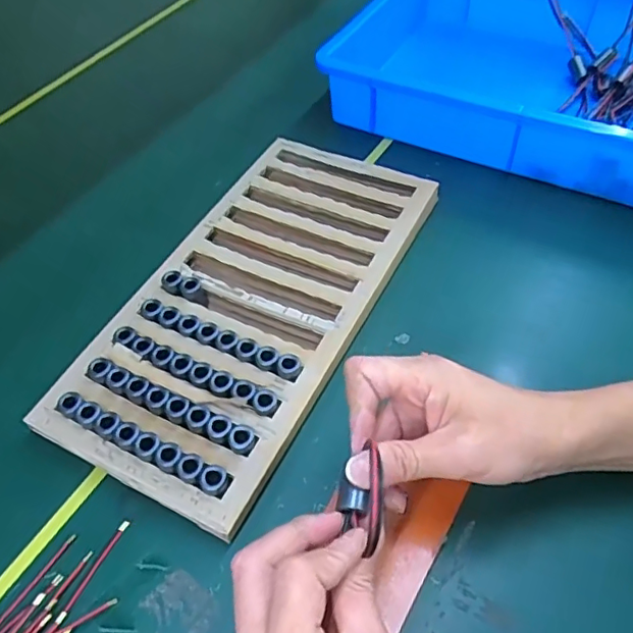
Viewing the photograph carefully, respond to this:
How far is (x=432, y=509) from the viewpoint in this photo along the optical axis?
1.195 feet

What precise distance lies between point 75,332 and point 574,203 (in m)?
0.452

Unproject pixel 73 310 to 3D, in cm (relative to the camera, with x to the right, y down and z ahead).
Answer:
(-19.4, -0.5, 45.1)

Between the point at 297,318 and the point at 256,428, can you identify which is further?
the point at 297,318

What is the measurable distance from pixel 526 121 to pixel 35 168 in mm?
543

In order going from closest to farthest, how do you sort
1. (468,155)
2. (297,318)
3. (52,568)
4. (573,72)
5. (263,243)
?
(52,568) → (297,318) → (263,243) → (468,155) → (573,72)

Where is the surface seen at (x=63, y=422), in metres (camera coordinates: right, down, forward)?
(-0.177, 0.074, 0.395)

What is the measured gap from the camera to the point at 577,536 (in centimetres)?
35.9

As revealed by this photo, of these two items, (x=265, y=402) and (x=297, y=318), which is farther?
(x=297, y=318)

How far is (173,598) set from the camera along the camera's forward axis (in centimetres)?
34.4

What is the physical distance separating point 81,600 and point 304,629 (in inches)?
6.96

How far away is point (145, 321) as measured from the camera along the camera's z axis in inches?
17.23

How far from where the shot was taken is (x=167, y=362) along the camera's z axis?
1.357 ft

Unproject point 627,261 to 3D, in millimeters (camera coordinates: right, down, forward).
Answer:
(270, -48, 498)

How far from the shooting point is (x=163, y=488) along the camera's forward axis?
0.368m

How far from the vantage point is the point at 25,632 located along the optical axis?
0.329m

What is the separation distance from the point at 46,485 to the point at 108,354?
0.099 metres

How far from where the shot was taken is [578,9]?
0.629 meters

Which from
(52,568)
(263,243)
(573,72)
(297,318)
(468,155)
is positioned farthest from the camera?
(573,72)

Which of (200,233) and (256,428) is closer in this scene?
(256,428)

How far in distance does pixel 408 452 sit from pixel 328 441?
0.343 ft

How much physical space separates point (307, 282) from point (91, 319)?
0.565 ft

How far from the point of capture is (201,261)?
1.606 ft
